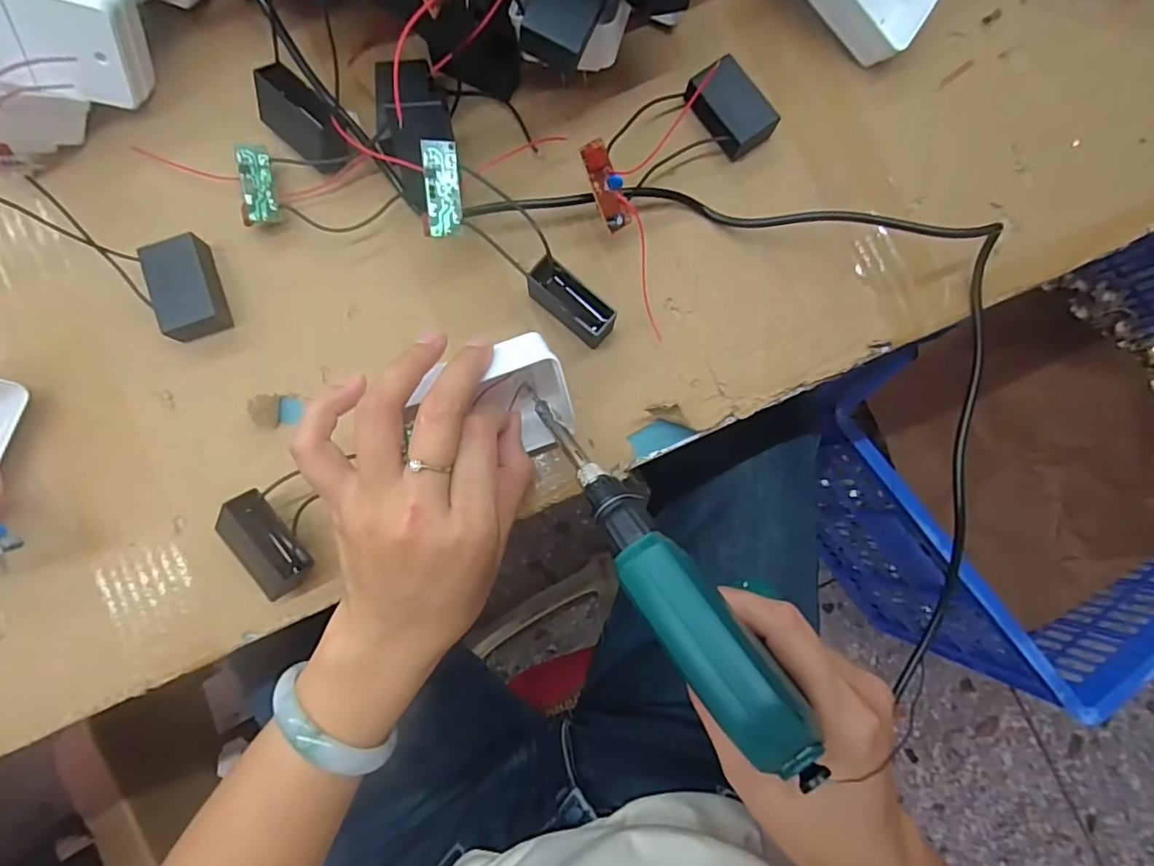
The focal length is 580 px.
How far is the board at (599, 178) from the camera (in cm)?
29.5
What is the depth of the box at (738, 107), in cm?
32.9
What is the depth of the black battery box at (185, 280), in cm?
30.3
